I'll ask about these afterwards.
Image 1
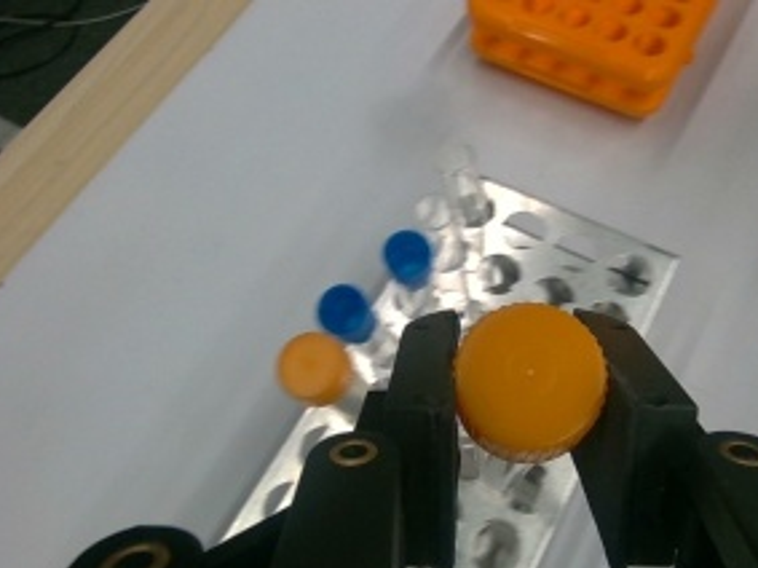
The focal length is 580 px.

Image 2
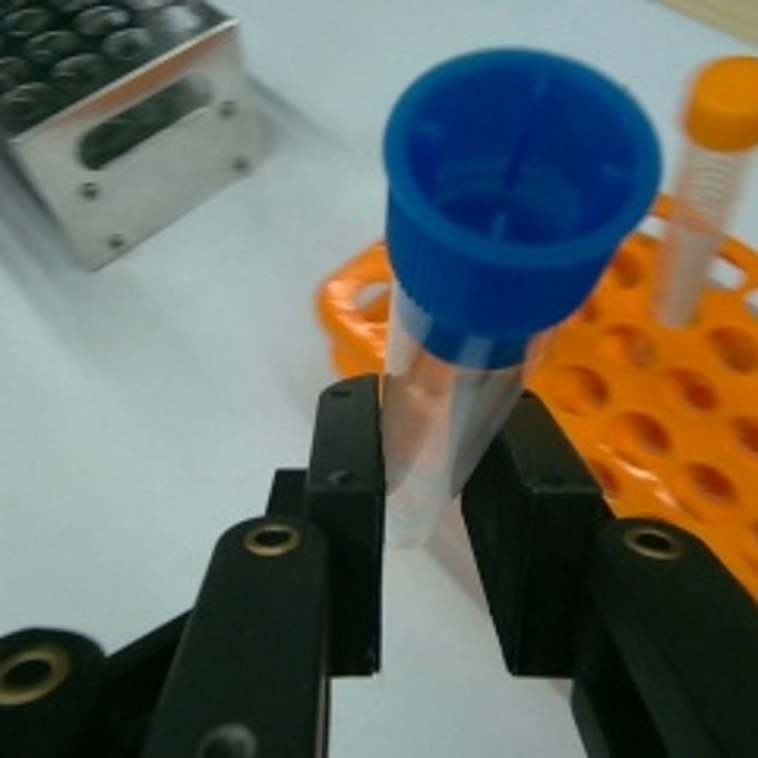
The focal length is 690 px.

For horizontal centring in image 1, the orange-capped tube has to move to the left.
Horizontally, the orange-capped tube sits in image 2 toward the right.
